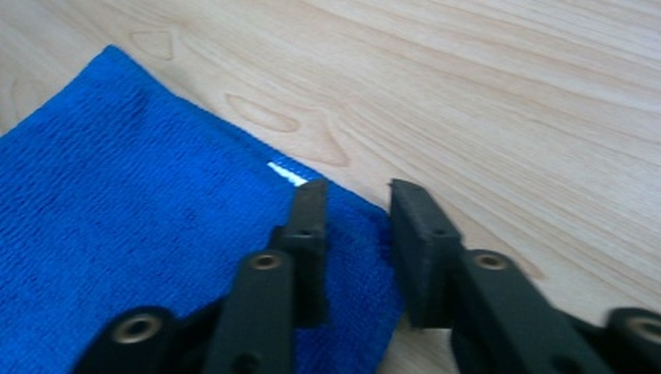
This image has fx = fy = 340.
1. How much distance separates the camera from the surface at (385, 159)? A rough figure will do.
Estimated at 5 inches.
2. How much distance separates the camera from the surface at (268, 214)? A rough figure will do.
Estimated at 4 inches.
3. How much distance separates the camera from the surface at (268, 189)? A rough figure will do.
Estimated at 4 inches.
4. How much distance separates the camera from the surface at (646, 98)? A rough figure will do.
Estimated at 5 inches.
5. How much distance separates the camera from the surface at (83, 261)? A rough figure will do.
Estimated at 4 inches.
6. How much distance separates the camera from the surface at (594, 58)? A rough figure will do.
Estimated at 5 inches.
